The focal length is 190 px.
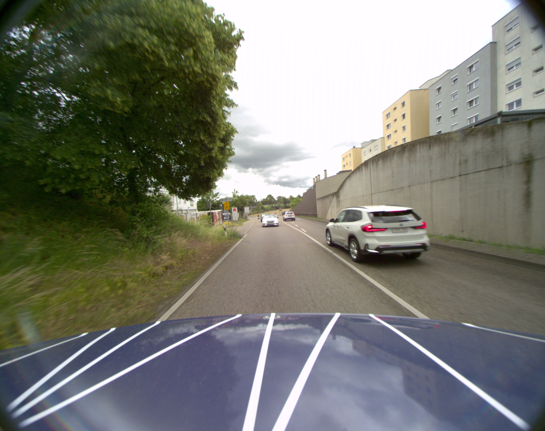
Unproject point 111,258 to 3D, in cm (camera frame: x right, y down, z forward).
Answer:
(-460, 116, 542)

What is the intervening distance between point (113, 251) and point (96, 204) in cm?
432

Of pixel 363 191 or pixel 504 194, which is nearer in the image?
pixel 504 194

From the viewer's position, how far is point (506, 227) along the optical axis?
214 inches

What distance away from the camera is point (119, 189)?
7.82 meters

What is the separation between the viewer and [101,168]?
5.57m

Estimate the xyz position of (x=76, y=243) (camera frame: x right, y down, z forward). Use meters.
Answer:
(-5.05, 0.66, 4.90)

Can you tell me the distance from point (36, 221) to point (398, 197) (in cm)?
1409

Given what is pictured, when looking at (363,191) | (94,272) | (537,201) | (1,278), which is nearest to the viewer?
(1,278)

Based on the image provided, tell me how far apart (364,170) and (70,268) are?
50.4ft

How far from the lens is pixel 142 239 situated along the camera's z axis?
5854 mm

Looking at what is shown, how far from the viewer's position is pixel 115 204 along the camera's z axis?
842cm

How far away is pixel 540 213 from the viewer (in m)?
4.69

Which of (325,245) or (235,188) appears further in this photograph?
(235,188)

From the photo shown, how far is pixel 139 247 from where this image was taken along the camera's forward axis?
610 centimetres

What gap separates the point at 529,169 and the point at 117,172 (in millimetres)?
10640

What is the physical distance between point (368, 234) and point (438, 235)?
4.58 ft

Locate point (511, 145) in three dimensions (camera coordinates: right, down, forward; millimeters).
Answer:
(6425, -1956, 5179)

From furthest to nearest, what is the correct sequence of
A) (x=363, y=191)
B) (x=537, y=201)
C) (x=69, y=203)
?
(x=363, y=191), (x=69, y=203), (x=537, y=201)

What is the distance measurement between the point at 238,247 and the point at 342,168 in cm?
2963

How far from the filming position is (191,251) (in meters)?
7.25

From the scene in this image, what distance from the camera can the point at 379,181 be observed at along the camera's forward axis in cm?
1200

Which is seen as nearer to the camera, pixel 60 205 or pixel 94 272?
pixel 94 272
